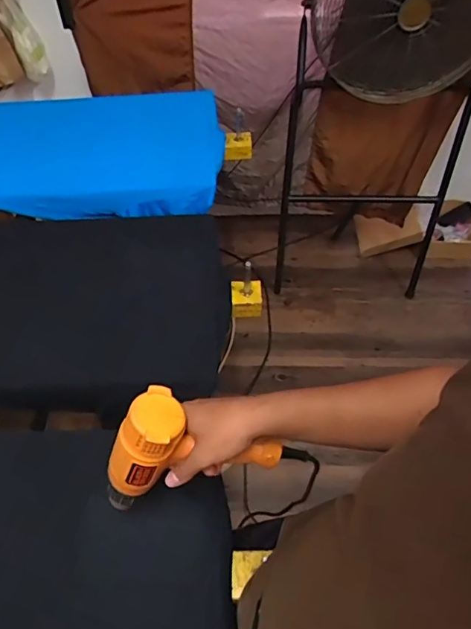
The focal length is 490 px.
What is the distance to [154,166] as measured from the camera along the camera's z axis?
46.68 inches

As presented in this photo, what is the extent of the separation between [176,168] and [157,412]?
0.799m

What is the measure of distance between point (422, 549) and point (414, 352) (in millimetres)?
1696

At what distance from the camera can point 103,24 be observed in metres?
1.587

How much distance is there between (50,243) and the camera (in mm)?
1007

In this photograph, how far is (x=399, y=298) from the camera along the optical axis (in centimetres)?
207.3

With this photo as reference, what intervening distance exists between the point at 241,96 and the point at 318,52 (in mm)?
267

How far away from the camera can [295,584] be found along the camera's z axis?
40.3 cm

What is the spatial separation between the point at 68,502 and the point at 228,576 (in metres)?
0.246

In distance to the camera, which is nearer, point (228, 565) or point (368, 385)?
point (368, 385)

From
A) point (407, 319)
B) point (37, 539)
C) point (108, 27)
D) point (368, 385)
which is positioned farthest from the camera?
point (407, 319)

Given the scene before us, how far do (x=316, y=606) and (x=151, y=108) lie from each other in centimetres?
124.3

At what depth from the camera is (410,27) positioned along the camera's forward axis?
4.393 ft

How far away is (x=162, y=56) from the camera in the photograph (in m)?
1.613

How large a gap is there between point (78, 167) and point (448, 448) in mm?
1095

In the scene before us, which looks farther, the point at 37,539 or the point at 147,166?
the point at 147,166

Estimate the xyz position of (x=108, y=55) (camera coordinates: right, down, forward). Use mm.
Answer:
(-433, -872, 1667)

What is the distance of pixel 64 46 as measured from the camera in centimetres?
169.6

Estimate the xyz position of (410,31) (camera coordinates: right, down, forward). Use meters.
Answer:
(0.453, -0.739, 1.351)

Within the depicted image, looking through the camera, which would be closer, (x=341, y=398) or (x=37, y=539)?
(x=341, y=398)

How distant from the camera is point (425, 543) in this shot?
0.953ft

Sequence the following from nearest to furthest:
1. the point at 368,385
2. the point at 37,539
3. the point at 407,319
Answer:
the point at 368,385 < the point at 37,539 < the point at 407,319

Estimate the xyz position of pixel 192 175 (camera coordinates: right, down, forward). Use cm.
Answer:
(-10.2, -31.9, 113.9)
